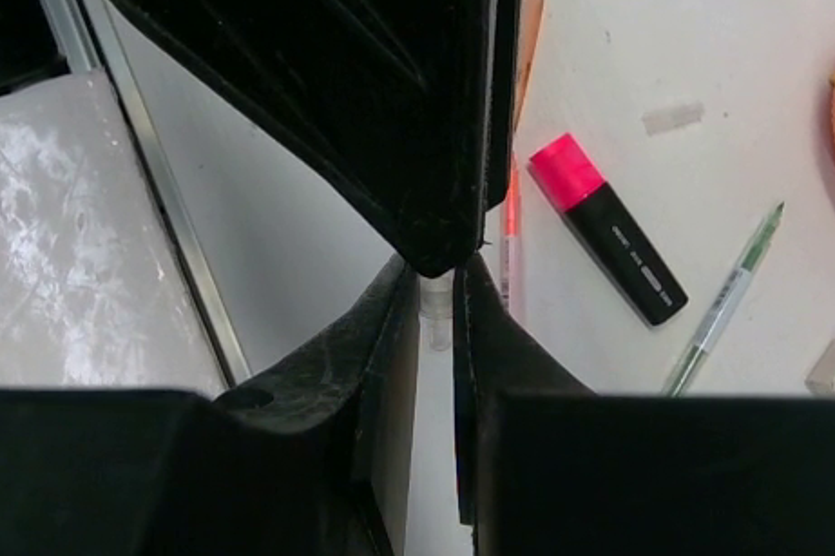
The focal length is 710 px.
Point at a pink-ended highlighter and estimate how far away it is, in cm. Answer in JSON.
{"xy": [580, 192], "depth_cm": 35.2}
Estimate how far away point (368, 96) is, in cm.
11.5
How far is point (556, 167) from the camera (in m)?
0.355
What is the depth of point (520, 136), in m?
0.372
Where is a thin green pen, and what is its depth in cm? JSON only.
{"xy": [729, 299], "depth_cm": 36.3}
